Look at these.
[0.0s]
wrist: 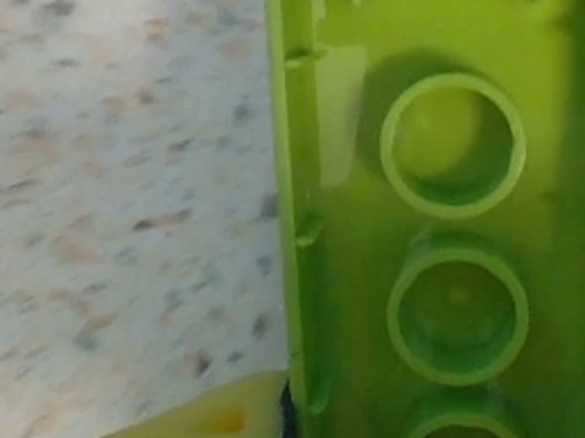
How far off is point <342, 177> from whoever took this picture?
approx. 88 mm
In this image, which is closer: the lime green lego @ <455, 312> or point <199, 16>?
the lime green lego @ <455, 312>
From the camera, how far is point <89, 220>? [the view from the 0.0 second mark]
approx. 120 mm
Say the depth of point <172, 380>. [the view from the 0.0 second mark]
approx. 122 mm
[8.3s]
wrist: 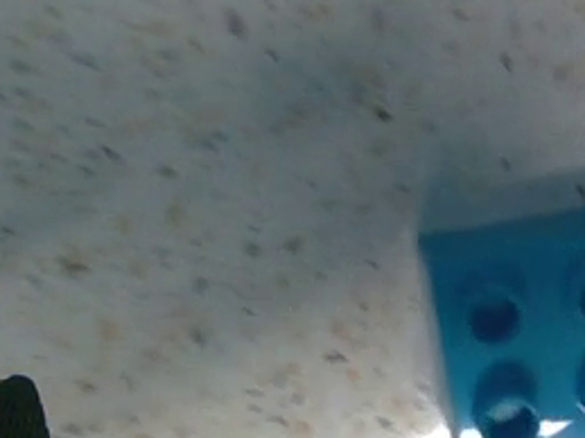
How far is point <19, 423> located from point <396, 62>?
approx. 76 mm
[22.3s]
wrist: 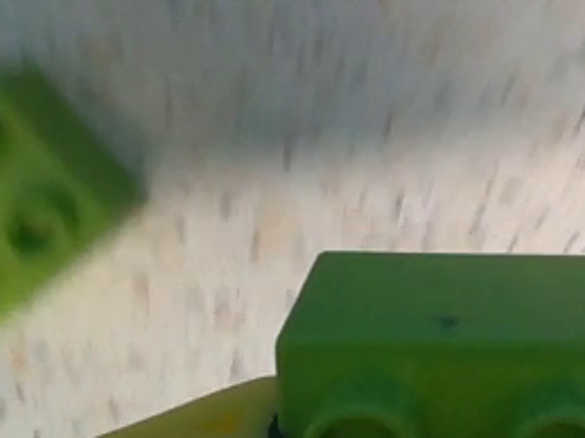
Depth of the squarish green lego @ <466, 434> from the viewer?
approx. 78 mm
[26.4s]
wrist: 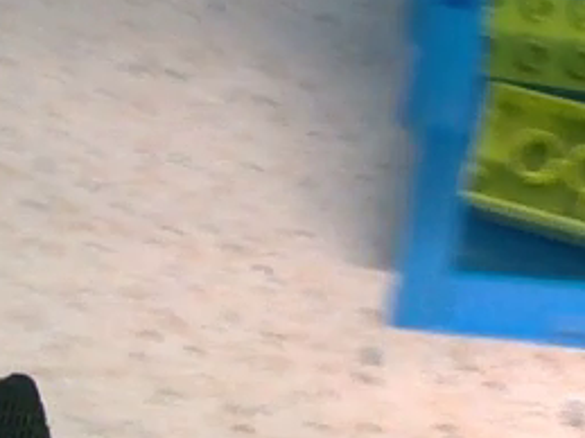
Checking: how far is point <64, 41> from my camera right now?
approx. 286 mm
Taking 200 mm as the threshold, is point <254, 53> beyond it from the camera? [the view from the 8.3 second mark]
no
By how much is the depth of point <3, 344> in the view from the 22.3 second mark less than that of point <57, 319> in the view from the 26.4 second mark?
112 mm
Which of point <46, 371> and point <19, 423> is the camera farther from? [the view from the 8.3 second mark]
point <46, 371>
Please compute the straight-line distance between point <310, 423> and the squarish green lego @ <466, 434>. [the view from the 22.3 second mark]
approx. 14 mm
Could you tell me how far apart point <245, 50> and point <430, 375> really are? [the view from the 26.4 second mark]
approx. 116 mm
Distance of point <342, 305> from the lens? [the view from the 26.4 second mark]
approx. 270 mm
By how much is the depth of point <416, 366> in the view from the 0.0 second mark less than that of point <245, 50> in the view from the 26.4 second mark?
198 mm
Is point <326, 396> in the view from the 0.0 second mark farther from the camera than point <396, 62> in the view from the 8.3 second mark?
no
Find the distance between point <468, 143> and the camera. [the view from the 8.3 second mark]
approx. 142 mm
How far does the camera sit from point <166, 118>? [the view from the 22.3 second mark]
approx. 152 mm
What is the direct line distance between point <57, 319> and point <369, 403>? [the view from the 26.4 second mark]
approx. 93 mm
